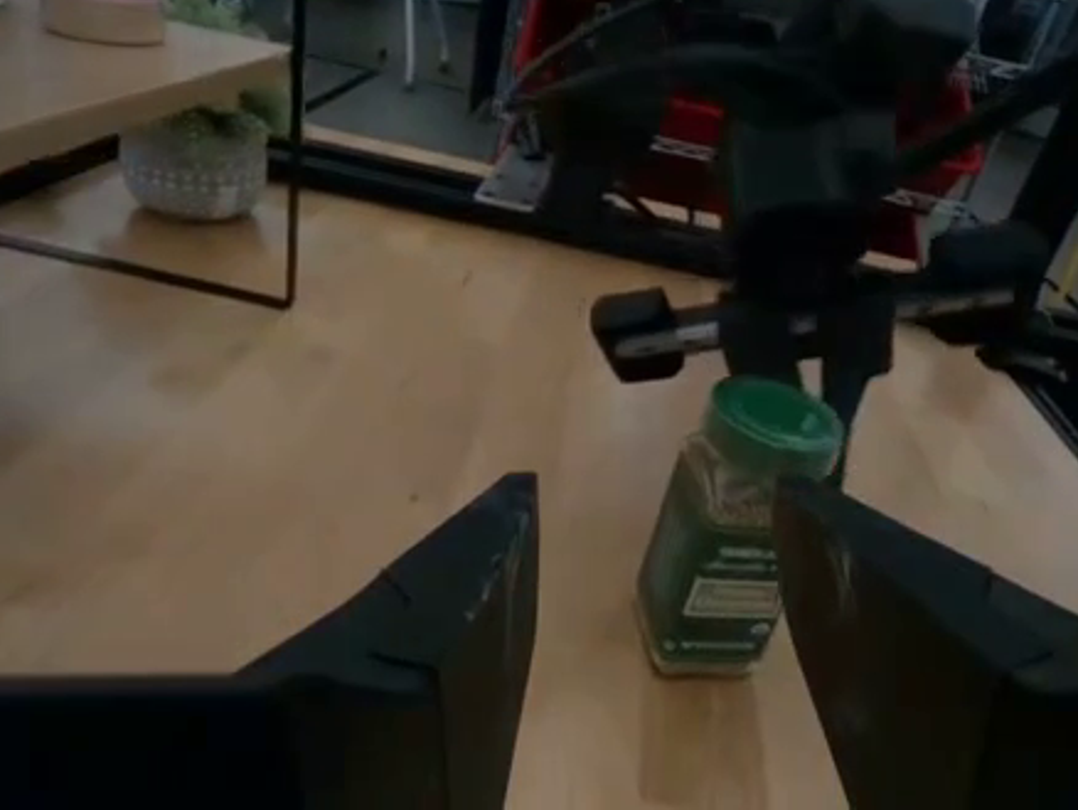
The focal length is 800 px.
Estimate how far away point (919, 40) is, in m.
0.294
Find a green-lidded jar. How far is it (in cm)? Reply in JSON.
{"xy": [769, 437], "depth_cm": 24.4}
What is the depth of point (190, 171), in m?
0.510
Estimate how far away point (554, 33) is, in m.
1.878
